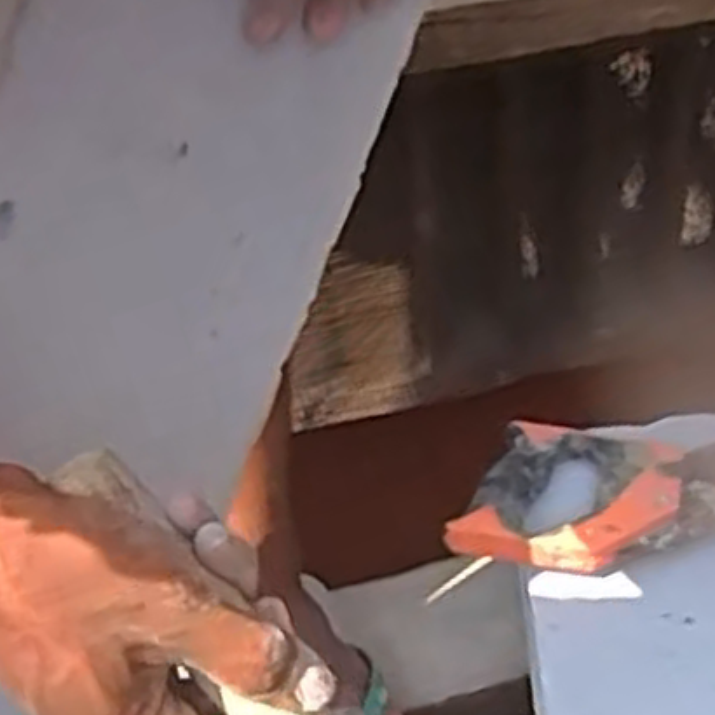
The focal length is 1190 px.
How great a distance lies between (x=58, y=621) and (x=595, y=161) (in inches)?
35.08

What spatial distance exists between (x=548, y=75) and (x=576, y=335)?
26.7 cm

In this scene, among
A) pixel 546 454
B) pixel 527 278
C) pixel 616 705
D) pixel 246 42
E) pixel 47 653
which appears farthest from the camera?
pixel 527 278

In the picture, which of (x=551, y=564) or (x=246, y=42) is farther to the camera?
(x=551, y=564)

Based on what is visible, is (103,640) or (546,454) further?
(546,454)

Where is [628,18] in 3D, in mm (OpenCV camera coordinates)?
(217, -272, 945)

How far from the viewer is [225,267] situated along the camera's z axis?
53.7 centimetres

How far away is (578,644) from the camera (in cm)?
72.2

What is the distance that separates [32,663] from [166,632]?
3.9cm

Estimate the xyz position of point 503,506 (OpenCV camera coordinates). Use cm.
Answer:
(9.3, 9.5, 75.8)

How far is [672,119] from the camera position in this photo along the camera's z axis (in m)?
1.152

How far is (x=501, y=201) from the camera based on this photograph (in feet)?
3.707

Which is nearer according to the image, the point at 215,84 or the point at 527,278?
the point at 215,84

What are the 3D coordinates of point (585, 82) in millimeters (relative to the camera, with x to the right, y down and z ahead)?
(216, -260, 1121)

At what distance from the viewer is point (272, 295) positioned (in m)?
0.557

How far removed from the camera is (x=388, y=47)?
0.538 metres

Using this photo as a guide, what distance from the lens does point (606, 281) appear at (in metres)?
1.200

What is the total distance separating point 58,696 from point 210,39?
25.8cm

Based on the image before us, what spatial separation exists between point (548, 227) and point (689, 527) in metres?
0.470

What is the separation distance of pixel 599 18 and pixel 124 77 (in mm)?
574

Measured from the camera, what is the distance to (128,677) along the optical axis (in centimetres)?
37.2

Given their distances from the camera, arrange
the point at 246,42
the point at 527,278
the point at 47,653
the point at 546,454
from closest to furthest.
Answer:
the point at 47,653 → the point at 246,42 → the point at 546,454 → the point at 527,278

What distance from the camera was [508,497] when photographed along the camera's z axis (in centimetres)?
76.3
